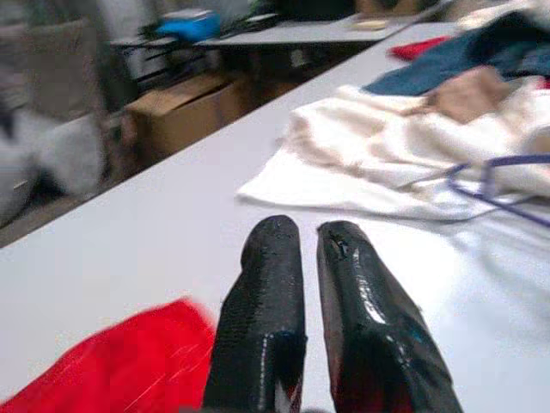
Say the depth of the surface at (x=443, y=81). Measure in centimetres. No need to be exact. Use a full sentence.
Seen from the camera, the surface at (x=443, y=81) lies at a depth of 50 cm.
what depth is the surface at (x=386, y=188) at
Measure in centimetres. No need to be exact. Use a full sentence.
The surface at (x=386, y=188) is at a depth of 37 cm.
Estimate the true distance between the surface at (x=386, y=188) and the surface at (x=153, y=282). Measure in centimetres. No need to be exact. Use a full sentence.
The estimated distance from the surface at (x=153, y=282) to the surface at (x=386, y=188) is 25 cm.
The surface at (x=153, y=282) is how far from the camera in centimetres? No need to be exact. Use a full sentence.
Measured from the camera, the surface at (x=153, y=282) is 32 cm away.
